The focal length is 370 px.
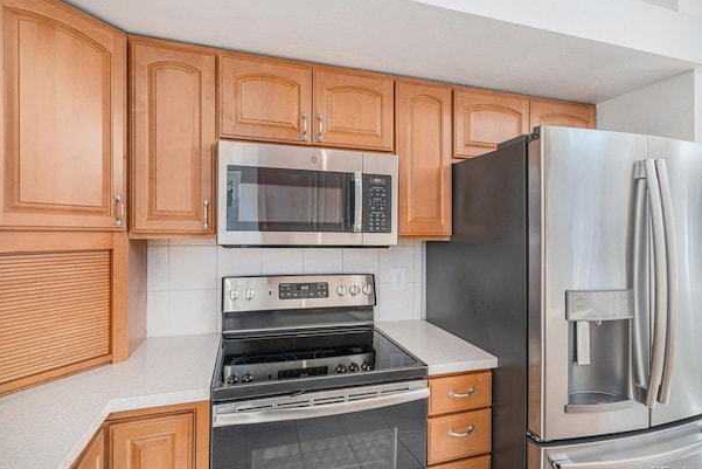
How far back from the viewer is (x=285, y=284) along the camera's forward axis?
185 cm

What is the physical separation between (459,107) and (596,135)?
2.28 feet

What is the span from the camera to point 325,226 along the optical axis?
159 cm

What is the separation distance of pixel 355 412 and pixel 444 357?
43 cm

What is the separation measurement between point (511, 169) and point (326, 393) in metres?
1.07

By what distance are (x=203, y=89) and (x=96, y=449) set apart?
4.17 ft

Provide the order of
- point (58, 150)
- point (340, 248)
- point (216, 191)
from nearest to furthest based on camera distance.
point (58, 150) < point (216, 191) < point (340, 248)

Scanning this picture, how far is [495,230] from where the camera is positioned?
1.50m

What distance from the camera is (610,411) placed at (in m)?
1.29

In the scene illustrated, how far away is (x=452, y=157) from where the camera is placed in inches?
72.7

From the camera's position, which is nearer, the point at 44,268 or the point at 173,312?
the point at 44,268

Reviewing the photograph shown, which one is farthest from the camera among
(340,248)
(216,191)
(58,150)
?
(340,248)

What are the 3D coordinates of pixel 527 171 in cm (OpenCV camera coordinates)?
(63, -23, 132)

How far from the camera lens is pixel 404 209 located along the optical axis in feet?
5.80

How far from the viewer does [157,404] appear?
1.14 metres

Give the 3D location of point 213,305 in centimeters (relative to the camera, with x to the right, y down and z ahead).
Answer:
(-67, 35, 181)

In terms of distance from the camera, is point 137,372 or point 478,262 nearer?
point 137,372

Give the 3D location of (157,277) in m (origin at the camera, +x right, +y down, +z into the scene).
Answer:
(-0.91, 0.20, 1.74)

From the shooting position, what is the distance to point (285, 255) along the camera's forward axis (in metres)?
1.91

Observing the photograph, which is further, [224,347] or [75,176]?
[224,347]

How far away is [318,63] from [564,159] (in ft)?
3.55

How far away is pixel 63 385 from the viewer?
1195 millimetres

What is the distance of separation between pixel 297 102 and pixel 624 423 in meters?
1.76
